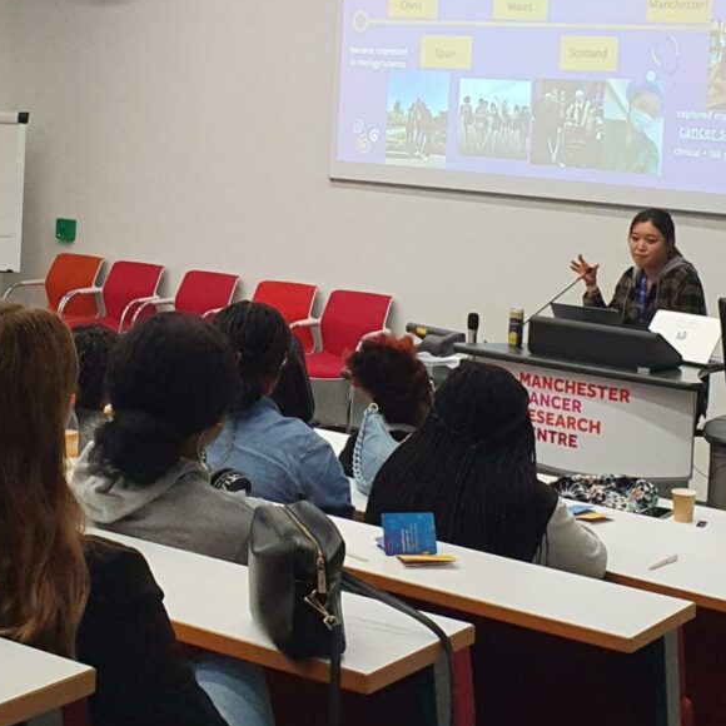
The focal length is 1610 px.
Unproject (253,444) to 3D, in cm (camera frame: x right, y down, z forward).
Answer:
(-23, 17, 341)

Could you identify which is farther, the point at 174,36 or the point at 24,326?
the point at 174,36

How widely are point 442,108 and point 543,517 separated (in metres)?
4.74

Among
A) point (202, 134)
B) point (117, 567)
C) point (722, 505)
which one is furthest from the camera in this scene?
point (202, 134)

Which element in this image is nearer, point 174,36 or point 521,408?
point 521,408

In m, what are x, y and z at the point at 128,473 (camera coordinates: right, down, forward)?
(-0.37, 0.18, 2.56)

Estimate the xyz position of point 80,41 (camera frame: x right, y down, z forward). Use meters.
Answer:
(-1.52, -1.73, 8.79)

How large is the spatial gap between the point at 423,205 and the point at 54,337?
18.9ft

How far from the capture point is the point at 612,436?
566cm

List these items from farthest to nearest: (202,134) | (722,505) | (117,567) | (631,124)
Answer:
(202,134) → (631,124) → (722,505) → (117,567)

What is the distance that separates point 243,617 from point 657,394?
355cm

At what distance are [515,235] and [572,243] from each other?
0.29 meters

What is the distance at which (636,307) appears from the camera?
6.41 meters

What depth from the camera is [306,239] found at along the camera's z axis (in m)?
8.04

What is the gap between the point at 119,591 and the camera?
187 centimetres

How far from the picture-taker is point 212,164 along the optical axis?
8.37 metres

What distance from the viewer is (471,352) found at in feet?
20.1

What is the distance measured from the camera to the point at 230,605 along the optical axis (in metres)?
2.24

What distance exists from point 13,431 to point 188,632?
415 mm

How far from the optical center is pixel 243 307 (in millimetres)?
3618

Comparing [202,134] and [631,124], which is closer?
[631,124]

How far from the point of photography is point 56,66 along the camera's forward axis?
29.2ft

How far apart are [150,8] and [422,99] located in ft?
5.90
